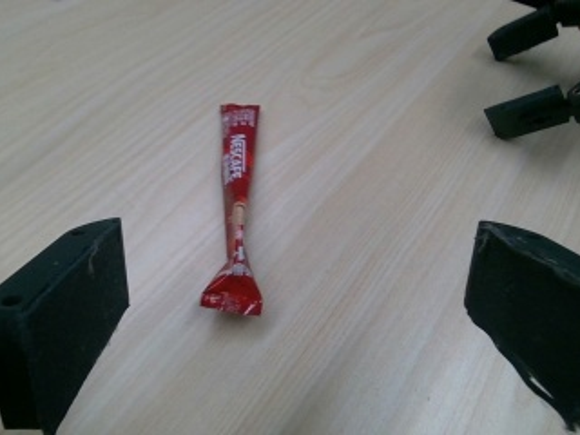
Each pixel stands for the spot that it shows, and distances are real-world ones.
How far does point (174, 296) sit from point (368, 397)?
0.098 metres

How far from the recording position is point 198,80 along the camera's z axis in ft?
0.923

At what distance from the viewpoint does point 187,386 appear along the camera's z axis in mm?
164

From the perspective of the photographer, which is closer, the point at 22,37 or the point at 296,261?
the point at 296,261

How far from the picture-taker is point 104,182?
0.222 m

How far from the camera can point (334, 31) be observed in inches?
13.07

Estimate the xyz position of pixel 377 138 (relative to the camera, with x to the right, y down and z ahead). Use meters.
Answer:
(0.057, -0.052, 0.261)

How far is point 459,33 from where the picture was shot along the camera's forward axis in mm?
347

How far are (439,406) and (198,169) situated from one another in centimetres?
17.3

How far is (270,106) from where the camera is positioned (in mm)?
272

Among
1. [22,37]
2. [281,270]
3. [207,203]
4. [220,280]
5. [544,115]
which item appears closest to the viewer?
[220,280]

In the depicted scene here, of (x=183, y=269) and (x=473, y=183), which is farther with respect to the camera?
(x=473, y=183)

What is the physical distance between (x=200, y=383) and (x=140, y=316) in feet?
0.140

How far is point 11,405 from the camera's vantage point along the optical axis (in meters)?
0.059

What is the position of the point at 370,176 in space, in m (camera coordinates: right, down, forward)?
(0.048, -0.025, 0.241)

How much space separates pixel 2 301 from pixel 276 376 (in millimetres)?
130

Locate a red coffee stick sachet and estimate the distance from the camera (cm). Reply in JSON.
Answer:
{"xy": [236, 209], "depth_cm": 19.8}

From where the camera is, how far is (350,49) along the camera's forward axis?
1.047ft
